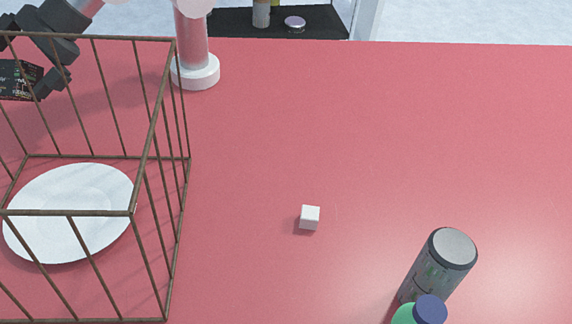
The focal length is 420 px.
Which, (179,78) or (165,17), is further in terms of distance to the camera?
(165,17)

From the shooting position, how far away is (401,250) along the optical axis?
23.64 inches

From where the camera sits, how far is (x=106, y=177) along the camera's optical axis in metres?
0.636

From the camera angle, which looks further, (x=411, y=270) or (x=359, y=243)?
(x=359, y=243)

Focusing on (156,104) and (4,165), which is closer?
(156,104)

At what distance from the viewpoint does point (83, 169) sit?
64.1 centimetres

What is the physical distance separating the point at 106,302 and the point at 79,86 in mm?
446

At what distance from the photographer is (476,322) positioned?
53.6cm

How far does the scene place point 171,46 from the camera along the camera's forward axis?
51.2cm

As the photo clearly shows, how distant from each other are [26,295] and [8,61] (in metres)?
0.333

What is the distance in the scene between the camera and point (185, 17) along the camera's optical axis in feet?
2.344

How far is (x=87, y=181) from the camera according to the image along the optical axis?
0.633 metres

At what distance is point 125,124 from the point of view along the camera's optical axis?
732mm

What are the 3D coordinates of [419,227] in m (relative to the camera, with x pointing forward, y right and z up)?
(0.629, 0.198, -0.097)

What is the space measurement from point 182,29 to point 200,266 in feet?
1.346

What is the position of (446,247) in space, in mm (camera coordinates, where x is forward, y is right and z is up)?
(450, 170, -90)

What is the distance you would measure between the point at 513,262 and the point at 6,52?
0.980 meters
